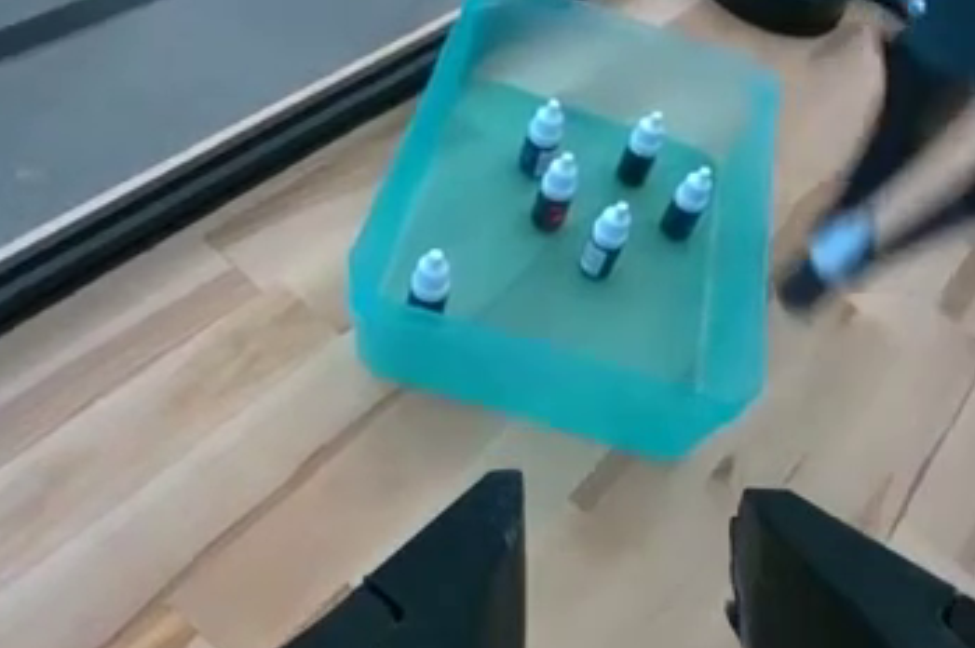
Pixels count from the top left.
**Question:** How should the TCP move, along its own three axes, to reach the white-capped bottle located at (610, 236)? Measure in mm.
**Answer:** It's 13 millimeters to the right, 37 millimeters down and 328 millimeters forward in the gripper's frame.

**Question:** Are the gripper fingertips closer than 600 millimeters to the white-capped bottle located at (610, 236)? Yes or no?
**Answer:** Yes

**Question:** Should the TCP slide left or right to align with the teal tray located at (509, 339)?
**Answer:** Pretty sure it's left.

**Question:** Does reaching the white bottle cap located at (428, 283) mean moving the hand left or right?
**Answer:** Easy: left.

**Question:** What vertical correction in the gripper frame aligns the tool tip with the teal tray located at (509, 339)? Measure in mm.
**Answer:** The gripper's vertical error to the teal tray located at (509, 339), expressed in its own frame, is 61 millimeters down.

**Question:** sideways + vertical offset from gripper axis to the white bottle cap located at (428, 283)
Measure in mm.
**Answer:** To line the gripper up with the white bottle cap located at (428, 283) in its own frame, it should move 68 millimeters to the left and 51 millimeters down.

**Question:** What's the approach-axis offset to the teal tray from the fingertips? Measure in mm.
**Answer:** 245 millimeters from the fingertips.

